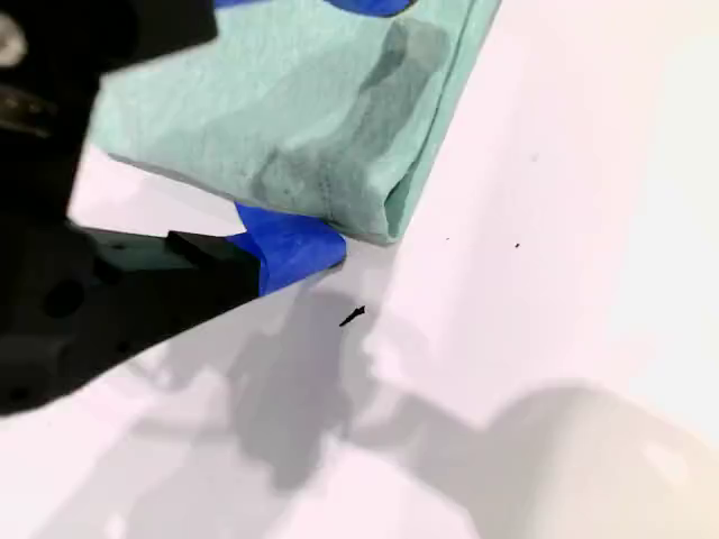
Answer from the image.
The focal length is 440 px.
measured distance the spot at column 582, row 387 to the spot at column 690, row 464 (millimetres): 16
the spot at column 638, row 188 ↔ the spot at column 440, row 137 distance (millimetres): 35
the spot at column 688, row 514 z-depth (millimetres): 60
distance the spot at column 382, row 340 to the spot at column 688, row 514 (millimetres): 53
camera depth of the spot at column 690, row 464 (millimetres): 61
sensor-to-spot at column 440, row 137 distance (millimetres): 86
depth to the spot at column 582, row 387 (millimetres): 68
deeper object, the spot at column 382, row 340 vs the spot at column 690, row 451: spot at column 382, row 340
